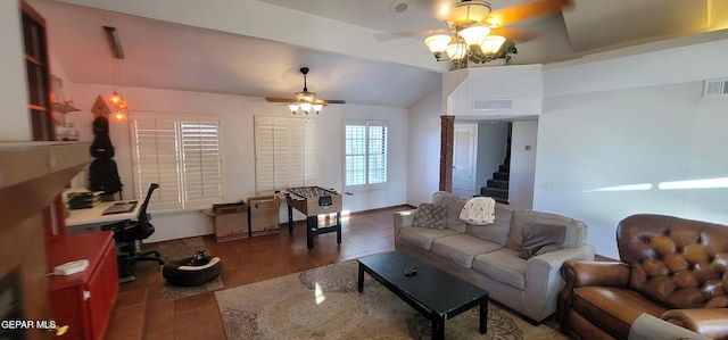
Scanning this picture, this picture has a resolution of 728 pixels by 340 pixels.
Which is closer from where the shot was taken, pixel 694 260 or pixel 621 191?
pixel 694 260

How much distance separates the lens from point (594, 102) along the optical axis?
4.38 m

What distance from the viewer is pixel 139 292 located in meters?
3.15

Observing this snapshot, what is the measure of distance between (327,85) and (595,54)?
14.1ft

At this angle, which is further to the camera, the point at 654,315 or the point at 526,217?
the point at 526,217

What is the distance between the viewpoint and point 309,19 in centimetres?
368

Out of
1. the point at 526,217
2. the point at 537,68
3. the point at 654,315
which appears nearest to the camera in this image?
the point at 654,315

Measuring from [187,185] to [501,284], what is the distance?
5130 millimetres

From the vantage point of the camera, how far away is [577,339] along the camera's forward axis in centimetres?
259

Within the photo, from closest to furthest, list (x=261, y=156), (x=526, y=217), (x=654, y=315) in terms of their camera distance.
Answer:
(x=654, y=315), (x=526, y=217), (x=261, y=156)

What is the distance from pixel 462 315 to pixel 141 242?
4.95 metres

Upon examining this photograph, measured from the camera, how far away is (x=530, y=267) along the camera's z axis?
113 inches

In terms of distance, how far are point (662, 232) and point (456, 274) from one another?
1.94 m

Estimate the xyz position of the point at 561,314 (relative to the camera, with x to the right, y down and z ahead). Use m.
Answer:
(1.84, 1.34, 2.77)

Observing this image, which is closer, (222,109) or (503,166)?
(222,109)

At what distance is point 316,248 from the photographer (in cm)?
498

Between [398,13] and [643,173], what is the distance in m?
3.93

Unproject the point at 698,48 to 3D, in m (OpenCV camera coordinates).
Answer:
(3.88, -1.41, 3.45)

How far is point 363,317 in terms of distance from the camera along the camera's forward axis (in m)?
3.03

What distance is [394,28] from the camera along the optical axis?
420 cm

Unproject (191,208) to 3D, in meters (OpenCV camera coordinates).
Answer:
(-3.07, 0.69, 5.30)

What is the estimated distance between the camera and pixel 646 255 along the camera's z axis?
8.71 ft

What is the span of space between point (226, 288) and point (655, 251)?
4.45m
